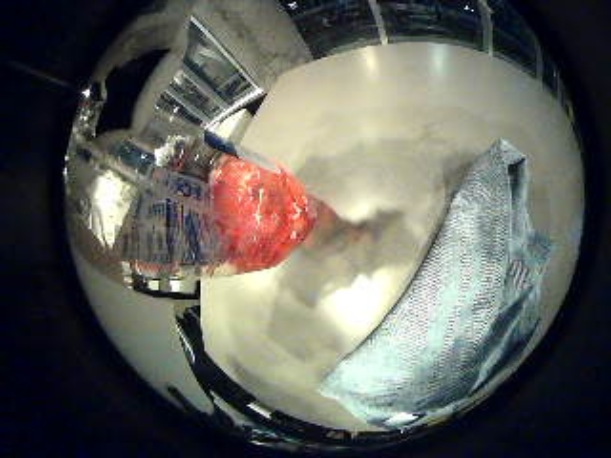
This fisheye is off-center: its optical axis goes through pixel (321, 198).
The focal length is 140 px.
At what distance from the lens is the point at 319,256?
0.154 m

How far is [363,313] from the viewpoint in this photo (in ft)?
0.366

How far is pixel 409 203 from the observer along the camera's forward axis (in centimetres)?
13.7

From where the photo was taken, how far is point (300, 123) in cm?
25.8

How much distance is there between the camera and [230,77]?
197.0cm

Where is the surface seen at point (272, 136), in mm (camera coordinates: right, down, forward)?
(-112, -115, 281)

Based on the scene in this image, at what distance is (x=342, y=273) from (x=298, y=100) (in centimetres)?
34.7

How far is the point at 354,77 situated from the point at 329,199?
0.894 feet

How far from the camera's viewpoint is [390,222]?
0.139m

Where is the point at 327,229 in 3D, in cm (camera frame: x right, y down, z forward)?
(0.2, 4.5, 16.3)

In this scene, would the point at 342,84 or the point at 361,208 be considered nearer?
the point at 361,208

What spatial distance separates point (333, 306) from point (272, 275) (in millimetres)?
89

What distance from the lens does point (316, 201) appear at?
0.184 metres

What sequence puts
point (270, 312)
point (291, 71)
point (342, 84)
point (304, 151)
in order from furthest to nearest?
point (291, 71) → point (342, 84) → point (304, 151) → point (270, 312)

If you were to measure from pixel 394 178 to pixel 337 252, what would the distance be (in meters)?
0.105

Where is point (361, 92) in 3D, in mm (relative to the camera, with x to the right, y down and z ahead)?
(67, -180, 227)

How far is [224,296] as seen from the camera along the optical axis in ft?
0.598

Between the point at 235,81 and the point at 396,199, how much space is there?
3435mm

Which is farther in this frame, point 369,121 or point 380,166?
point 369,121

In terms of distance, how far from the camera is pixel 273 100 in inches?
13.92

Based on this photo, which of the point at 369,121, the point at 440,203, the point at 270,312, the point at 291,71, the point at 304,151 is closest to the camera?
the point at 440,203

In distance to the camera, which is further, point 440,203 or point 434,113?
point 434,113

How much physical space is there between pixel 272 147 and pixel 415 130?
24.6 cm
